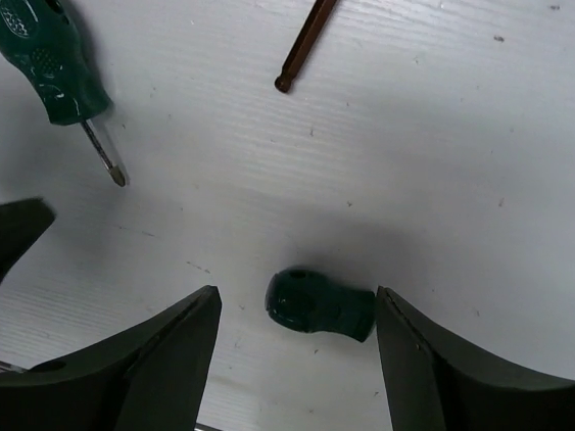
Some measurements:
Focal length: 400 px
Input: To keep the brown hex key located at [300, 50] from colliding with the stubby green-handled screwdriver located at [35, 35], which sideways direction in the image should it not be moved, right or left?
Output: left
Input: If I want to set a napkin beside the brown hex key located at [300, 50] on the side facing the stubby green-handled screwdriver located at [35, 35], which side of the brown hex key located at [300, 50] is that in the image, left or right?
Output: left
